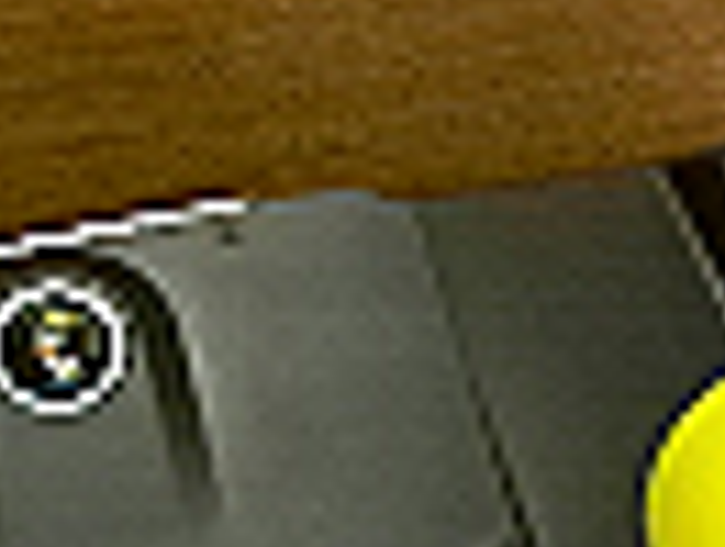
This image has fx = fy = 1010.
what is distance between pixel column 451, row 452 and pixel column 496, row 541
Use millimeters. Roughly 46 millimeters.
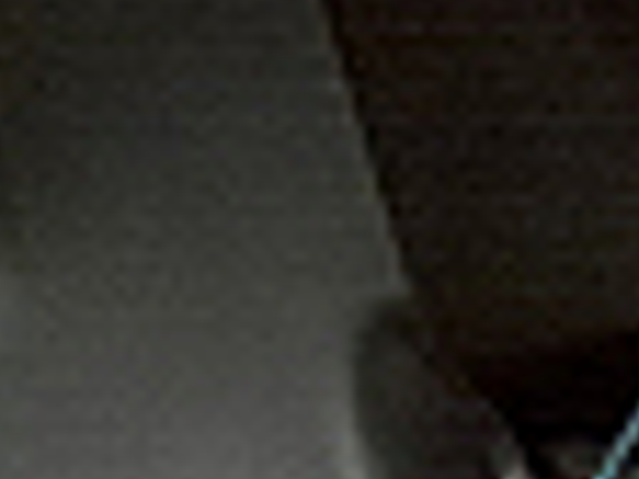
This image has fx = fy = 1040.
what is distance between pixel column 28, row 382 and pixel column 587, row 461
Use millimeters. Roughly 179 millimeters.
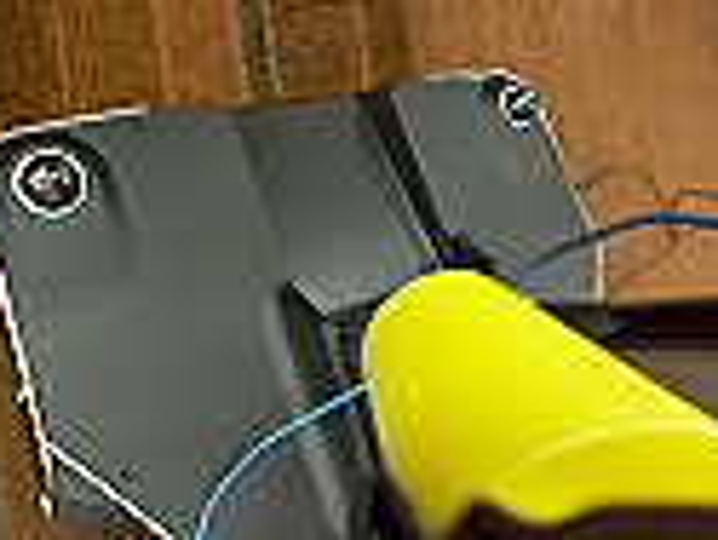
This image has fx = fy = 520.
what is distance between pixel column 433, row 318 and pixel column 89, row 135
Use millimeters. Roughly 373 millimeters.
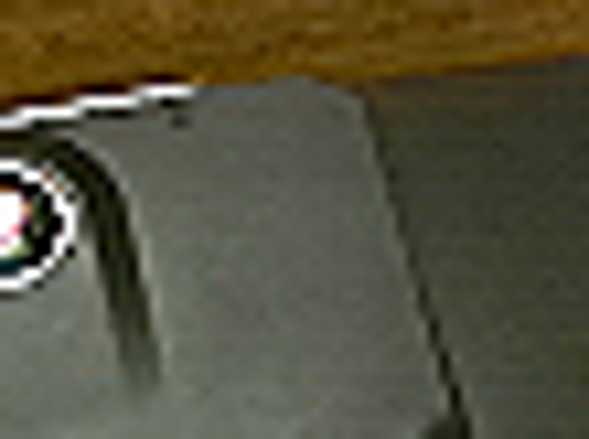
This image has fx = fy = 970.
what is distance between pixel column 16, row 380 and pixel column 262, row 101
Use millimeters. Roughly 169 millimeters.
